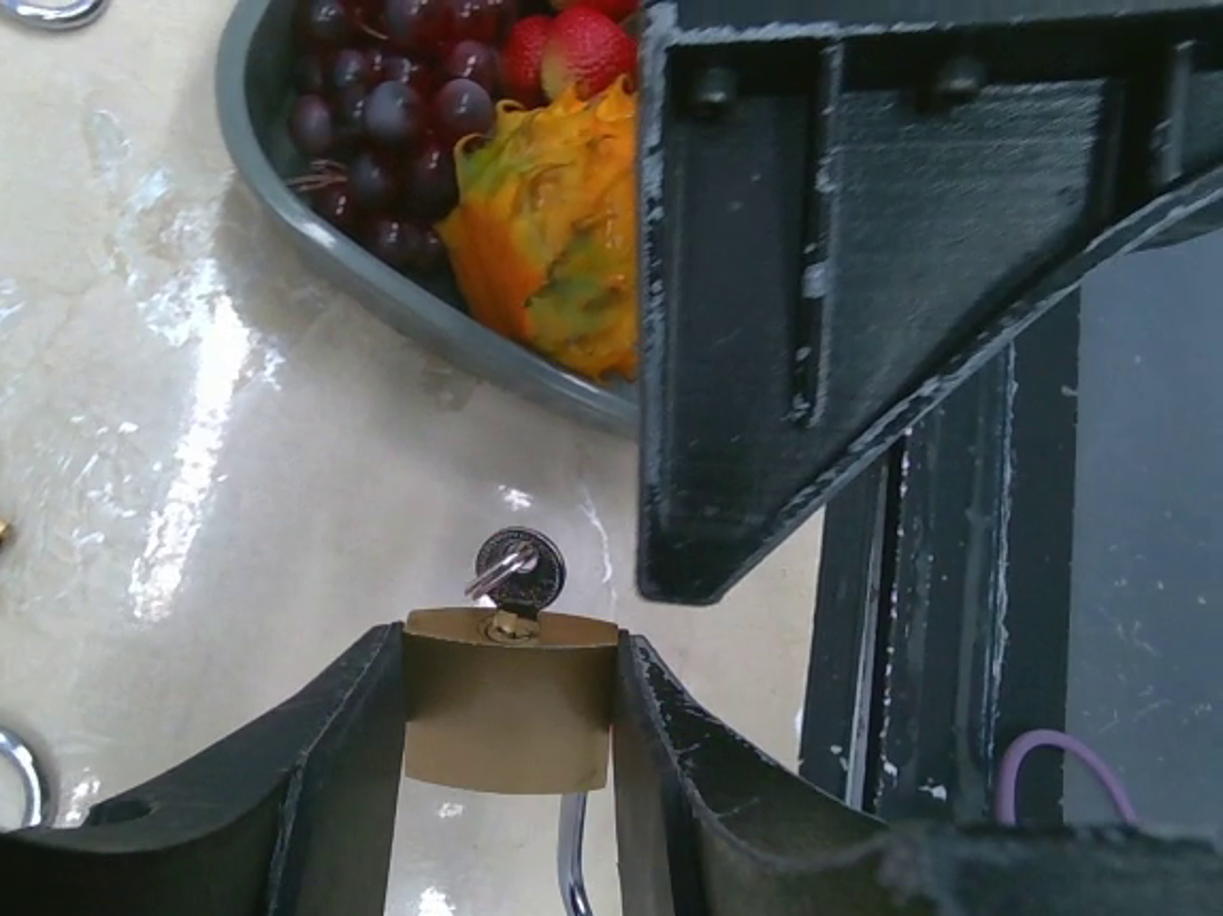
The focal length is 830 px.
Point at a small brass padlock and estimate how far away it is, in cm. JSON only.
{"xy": [510, 682], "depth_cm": 13.6}
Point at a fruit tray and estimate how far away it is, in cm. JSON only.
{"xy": [258, 52], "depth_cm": 26.8}
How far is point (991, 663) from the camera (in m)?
0.401
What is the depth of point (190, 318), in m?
0.302
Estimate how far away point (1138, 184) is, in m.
0.100
